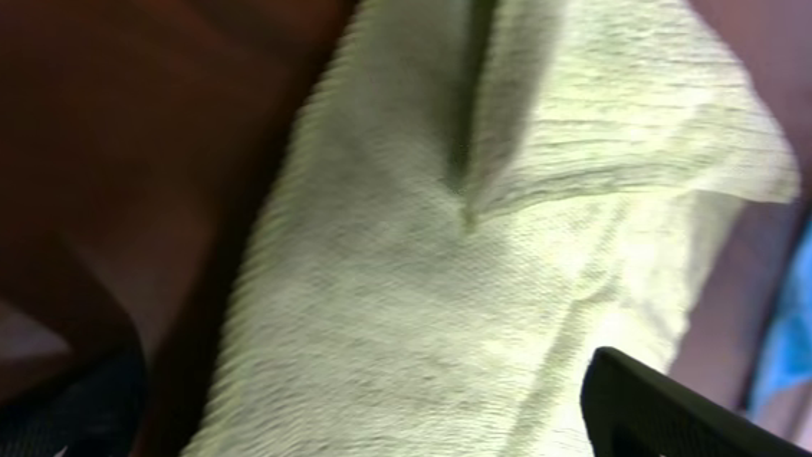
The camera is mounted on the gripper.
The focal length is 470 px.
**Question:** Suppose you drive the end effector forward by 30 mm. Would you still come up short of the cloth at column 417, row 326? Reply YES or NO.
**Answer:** YES

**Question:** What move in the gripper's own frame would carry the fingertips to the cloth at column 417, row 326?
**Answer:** 2 cm right, 3 cm down and 4 cm forward

